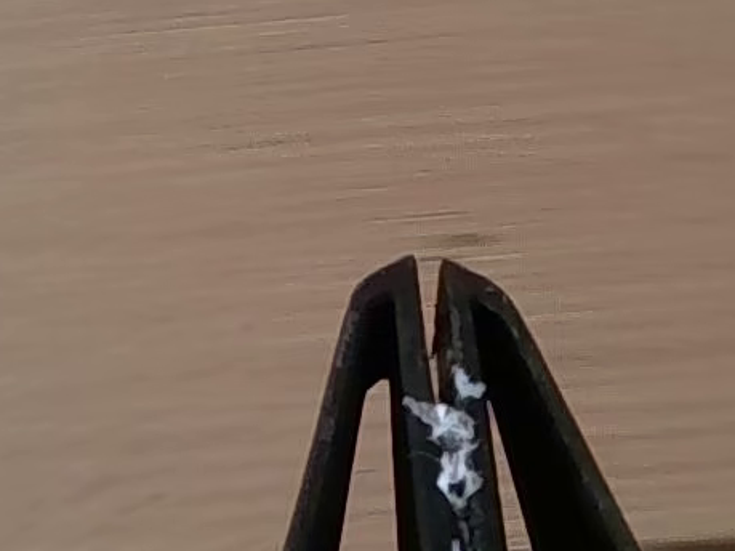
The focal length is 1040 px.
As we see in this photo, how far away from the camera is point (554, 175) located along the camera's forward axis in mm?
242

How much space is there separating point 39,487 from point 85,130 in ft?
0.29

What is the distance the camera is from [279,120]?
0.826 feet

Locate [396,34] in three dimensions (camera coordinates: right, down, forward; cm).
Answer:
(0.7, -5.8, 25.9)

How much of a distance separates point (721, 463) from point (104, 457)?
0.13 metres

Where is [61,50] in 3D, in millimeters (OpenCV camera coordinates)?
(-77, -56, 263)

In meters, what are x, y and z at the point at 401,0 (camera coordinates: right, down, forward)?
(0.008, -0.067, 0.263)

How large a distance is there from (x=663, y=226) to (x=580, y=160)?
2.4cm

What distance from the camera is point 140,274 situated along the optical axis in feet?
0.79

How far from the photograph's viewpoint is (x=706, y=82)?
24.9 cm

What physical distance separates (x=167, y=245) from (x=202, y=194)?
15 mm

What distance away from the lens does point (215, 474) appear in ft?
0.72

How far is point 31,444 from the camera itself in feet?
0.74

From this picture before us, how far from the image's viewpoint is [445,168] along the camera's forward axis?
0.802ft

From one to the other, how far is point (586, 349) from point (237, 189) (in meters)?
0.09

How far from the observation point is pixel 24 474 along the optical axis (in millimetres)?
224

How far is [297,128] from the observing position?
0.25 meters

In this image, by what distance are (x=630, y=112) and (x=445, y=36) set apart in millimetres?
48
